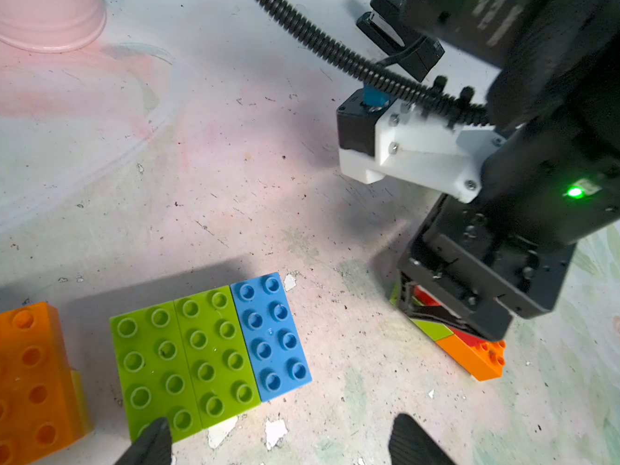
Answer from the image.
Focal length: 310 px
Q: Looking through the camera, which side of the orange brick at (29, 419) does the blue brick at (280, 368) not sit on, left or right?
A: Left
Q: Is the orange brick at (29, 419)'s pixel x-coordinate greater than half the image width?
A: No
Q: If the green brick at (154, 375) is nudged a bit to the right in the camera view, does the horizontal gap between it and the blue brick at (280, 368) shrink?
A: Yes
